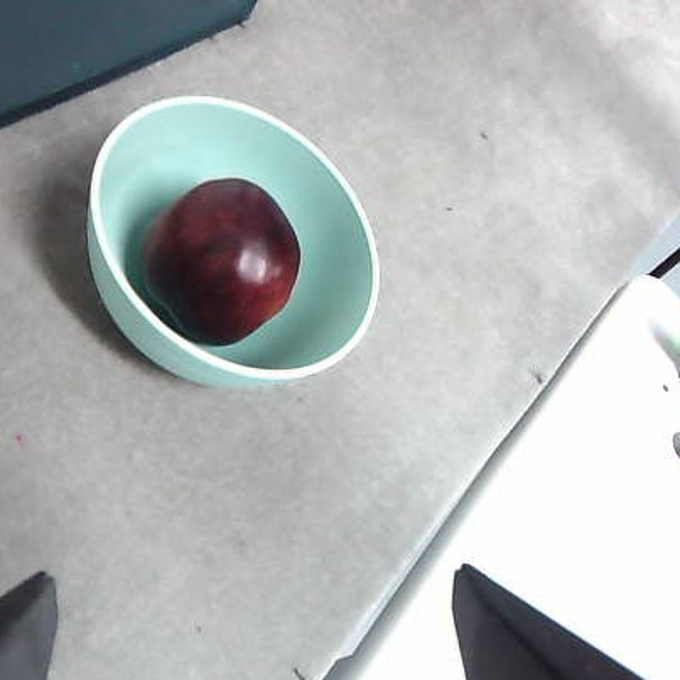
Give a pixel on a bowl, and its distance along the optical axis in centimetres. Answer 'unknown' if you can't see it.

(333, 338), 30.7 cm

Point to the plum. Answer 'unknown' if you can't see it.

(223, 260)

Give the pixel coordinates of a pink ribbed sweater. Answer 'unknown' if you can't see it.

unknown

